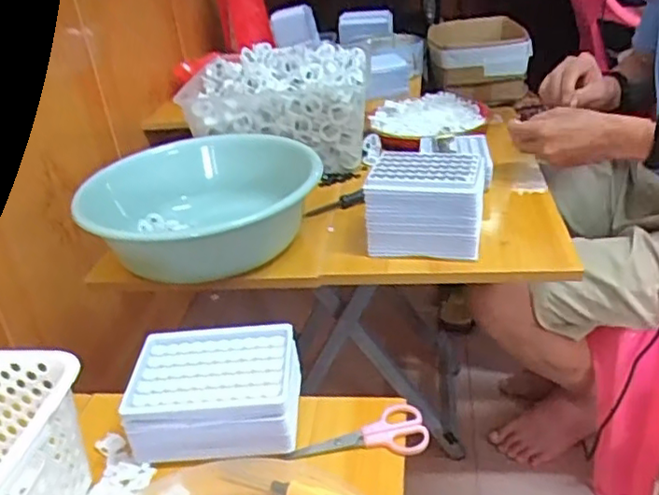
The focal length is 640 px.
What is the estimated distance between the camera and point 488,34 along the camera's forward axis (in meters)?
1.299

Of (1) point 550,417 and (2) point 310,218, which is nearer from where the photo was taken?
(2) point 310,218

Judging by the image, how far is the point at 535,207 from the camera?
0.882m

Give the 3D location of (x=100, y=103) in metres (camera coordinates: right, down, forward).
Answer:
(-0.409, -0.257, 1.133)

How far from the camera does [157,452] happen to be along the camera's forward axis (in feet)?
1.658

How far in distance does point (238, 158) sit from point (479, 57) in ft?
2.348

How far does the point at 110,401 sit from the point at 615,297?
62.9 cm

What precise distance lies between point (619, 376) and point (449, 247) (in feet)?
1.370

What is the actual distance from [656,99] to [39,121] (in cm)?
98.7

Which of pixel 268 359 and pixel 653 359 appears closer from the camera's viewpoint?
pixel 268 359

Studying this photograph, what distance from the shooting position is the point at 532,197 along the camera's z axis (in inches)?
34.58

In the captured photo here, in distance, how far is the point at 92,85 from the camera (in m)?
1.110

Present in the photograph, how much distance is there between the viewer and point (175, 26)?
139.6 centimetres

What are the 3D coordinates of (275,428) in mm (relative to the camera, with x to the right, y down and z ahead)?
(-42, 140, 492)

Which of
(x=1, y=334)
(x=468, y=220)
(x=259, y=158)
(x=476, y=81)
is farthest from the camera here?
(x=476, y=81)

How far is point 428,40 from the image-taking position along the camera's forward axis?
4.476 feet

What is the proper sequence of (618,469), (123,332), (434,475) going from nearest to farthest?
(618,469), (434,475), (123,332)

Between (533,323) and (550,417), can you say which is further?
(550,417)

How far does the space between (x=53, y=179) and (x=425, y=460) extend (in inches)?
30.87

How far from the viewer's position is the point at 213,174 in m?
0.832

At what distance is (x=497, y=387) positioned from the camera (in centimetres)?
130.1

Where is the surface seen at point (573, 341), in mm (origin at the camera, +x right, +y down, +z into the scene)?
(344, 132, 896)

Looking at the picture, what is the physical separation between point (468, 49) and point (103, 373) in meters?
0.991
